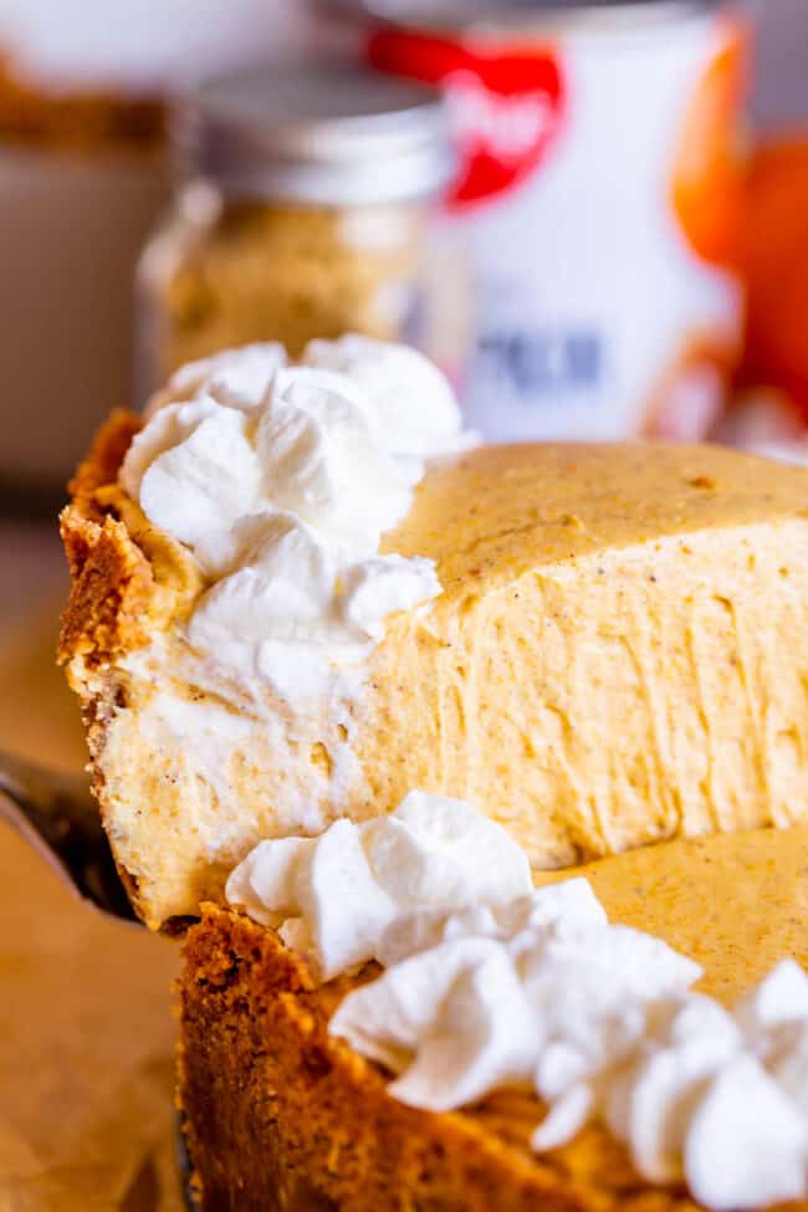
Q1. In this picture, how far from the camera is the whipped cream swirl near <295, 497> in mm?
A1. 361 millimetres

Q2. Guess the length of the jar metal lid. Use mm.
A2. 50 millimetres

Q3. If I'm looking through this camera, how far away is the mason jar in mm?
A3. 490 millimetres

